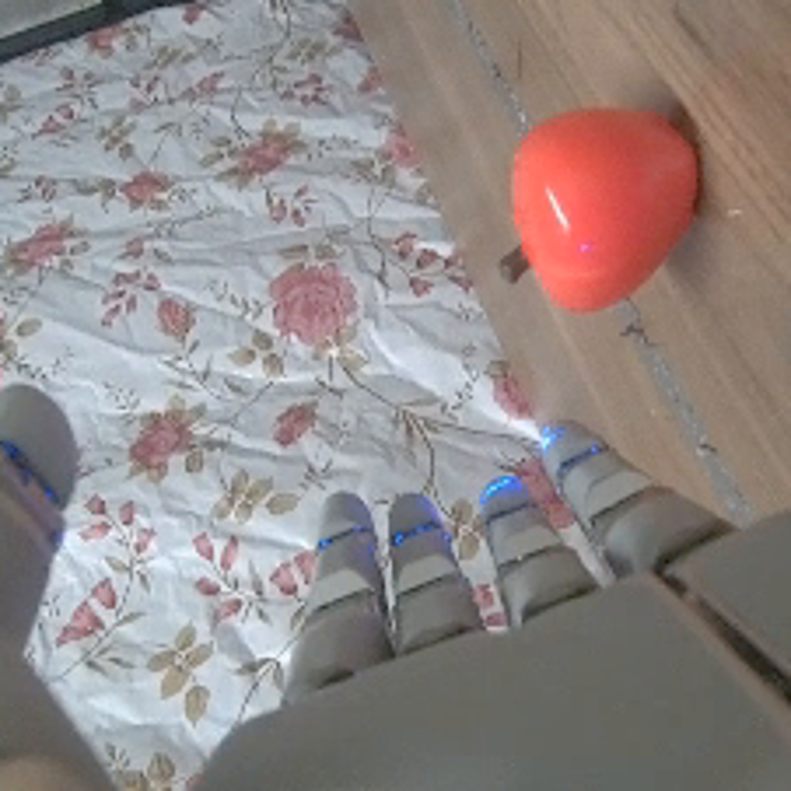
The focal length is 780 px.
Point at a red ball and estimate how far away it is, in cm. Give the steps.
Location: (603, 197)
Edge pixels: (512, 211), (694, 211)
Size in pixels = 694 − 512 = 182 px
Actual size ≈ 5.8 cm
Distance from the camera = focal length × actual size / size in pixels = 780 × 5.8 / 182 = 24.9 cm
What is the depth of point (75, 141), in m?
0.880
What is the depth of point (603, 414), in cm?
43.7
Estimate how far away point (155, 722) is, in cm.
55.7
